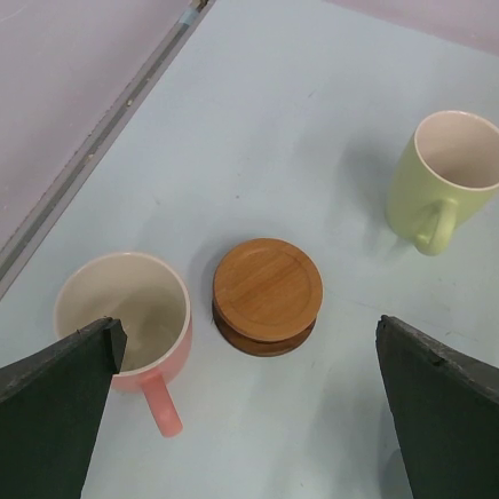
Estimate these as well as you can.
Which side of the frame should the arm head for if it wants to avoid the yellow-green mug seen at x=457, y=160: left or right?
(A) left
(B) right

A

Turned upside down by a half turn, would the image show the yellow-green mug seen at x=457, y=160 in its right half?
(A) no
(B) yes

A

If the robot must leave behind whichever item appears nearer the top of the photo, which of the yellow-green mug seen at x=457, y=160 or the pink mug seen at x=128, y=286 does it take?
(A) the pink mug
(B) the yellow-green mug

A

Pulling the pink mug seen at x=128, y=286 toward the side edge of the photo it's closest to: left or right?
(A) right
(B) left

B

